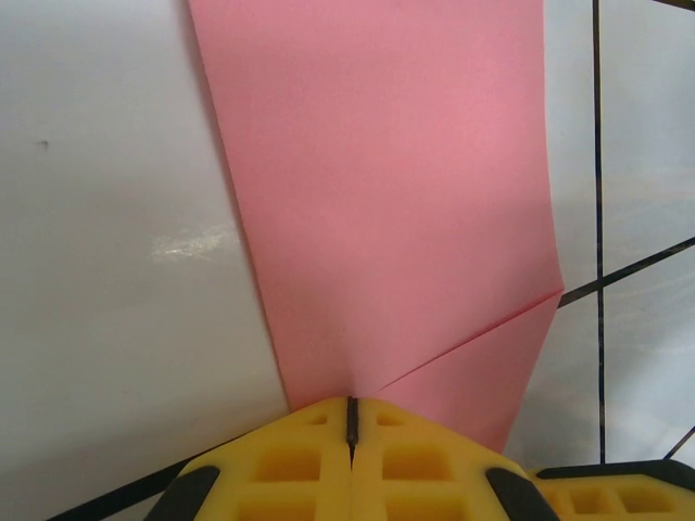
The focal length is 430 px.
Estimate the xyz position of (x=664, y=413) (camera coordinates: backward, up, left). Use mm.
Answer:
(-196, -69, -147)

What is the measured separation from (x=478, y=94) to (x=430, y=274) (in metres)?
0.05

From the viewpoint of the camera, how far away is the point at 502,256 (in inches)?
4.76

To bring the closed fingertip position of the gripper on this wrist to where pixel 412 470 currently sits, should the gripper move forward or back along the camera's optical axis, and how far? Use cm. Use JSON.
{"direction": "back", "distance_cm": 2.1}

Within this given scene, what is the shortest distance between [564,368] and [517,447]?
32 millimetres

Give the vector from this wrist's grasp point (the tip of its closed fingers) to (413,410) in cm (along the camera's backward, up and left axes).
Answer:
(-1.3, -0.3, -1.5)

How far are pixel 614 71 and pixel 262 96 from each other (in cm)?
13.1

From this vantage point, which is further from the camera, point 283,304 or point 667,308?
point 667,308

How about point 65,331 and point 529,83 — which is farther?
point 529,83

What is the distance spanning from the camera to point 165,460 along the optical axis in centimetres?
7.5

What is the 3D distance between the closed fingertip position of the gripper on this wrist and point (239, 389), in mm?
27

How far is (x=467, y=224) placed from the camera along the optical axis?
0.367 ft

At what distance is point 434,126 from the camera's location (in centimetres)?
10.3

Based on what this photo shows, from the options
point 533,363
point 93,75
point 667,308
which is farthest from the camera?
point 667,308

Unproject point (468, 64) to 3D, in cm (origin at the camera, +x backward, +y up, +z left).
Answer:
(-10.7, 5.0, -3.1)

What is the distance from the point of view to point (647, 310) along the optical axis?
17.7cm

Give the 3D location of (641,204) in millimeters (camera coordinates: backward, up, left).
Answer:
(-166, 23, -115)

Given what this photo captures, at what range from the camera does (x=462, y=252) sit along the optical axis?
0.366 ft

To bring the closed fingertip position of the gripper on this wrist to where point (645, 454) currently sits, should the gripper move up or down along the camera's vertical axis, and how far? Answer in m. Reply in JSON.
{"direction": "down", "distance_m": 0.051}

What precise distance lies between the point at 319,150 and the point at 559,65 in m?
0.09

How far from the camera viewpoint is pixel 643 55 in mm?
155

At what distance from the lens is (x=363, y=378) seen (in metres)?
0.10

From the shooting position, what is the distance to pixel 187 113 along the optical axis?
0.07m

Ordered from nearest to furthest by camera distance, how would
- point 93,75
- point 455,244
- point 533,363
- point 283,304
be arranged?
point 93,75 < point 283,304 < point 455,244 < point 533,363

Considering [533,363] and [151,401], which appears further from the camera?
[533,363]

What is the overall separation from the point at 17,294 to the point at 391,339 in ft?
0.23
